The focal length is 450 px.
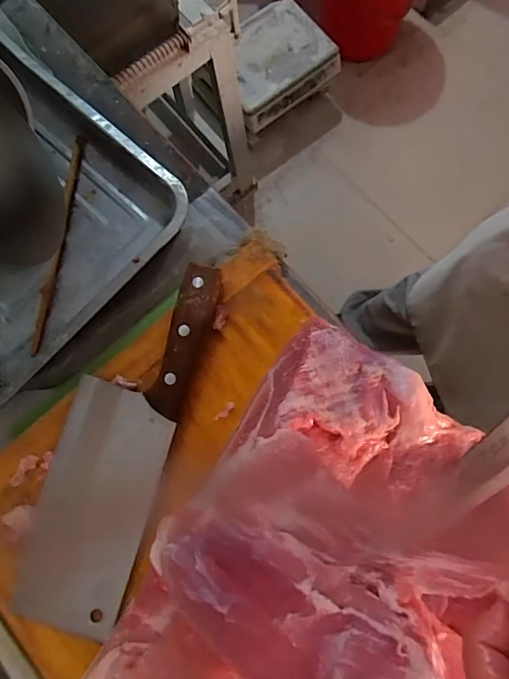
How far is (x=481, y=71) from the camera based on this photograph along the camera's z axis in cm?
171.4

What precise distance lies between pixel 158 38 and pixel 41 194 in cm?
59.9

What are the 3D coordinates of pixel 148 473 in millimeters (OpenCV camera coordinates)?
(-87, 110, 373)

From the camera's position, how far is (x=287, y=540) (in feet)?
0.814

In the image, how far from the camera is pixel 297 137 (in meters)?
1.450

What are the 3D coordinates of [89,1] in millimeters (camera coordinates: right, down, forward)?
(-252, -519, 696)

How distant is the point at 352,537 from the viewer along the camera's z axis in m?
0.257

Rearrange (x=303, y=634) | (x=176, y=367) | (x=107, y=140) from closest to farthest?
1. (x=303, y=634)
2. (x=176, y=367)
3. (x=107, y=140)

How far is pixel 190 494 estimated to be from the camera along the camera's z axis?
0.378 metres

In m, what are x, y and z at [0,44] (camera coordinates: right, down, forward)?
(-0.272, -0.315, 0.485)

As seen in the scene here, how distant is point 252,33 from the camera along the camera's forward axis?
1344 millimetres

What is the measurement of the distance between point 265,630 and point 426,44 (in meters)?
1.929

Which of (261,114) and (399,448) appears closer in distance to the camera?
(399,448)

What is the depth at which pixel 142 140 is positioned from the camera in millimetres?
491

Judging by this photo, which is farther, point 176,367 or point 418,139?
point 418,139

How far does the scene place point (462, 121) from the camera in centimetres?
170.1

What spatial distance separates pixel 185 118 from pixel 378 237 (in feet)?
2.353

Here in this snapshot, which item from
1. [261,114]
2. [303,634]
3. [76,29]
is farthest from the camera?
[261,114]

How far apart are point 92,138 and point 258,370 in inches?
11.79

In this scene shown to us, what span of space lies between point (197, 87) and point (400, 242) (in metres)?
0.804

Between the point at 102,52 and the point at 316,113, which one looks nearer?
the point at 102,52

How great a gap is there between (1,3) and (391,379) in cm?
60.3

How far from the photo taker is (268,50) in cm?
131.4
